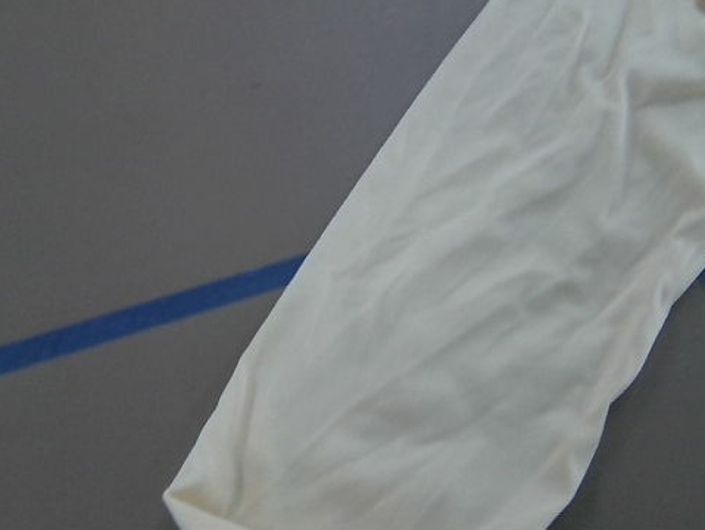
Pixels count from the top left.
**Question:** Estimate the real-world distance between the point at 258,171 and the point at 265,340. In mm, please.
**Answer:** 70

**Question:** Estimate the distance between the camera and the point at 211,357. In mm, please.
**Answer:** 236

**Question:** What's the camera's distance to the point at 636,352? In mm, please.
**Answer:** 249

**Question:** What's the distance between the point at 211,357 and the point at 374,200? In mm, please.
**Answer:** 86

**Question:** Tell me how far into the scene the point at 577,183 sits, measured from the camera. In mm, please.
**Answer:** 277

**Question:** How far is the point at 94,334 from where the picture was taken? In mm, please.
**Answer:** 234

**Question:** What's the length of the vector from the point at 636,352 to the point at 577,183? In mm, please.
**Answer:** 72

**Question:** If I'm looking through this camera, how far away is the point at 258,171? In mm, please.
**Answer:** 267

